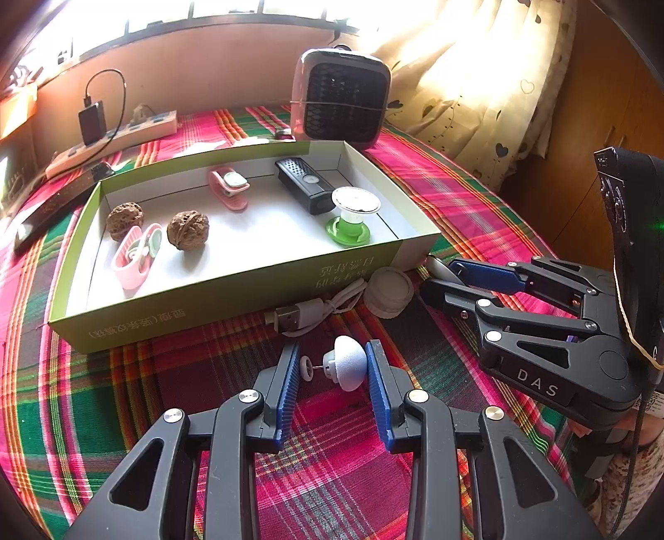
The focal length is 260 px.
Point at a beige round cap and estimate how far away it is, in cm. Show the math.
Pixel: (388, 293)
Endpoints: (374, 315), (401, 271)
Apparent size = sqrt((401 - 374)**2 + (315 - 271)**2) = 52 px
Actual size ~ 3.1 cm
Depth = focal length * actual size / apparent size = 260 * 3.1 / 52 = 15.5 cm
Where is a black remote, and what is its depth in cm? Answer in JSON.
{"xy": [305, 185], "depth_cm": 18.4}
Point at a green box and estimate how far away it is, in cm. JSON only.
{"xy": [233, 299], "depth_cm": 11.7}
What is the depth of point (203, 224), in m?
0.147
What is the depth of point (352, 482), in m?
0.090
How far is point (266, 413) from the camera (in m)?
0.071
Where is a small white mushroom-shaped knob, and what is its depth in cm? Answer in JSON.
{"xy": [349, 364], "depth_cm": 10.4}
